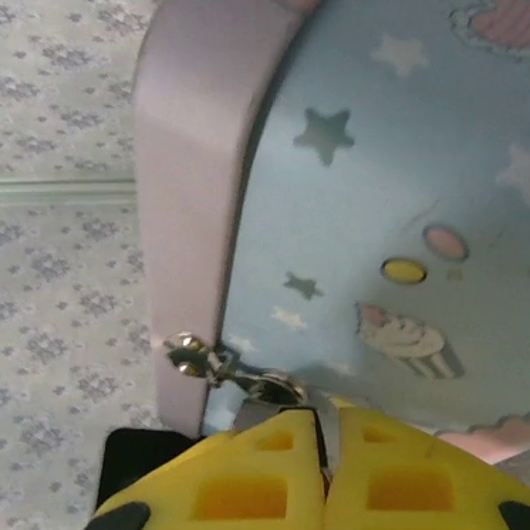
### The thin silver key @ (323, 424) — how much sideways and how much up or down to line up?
left 0.0 centimeters, up 0.8 centimeters

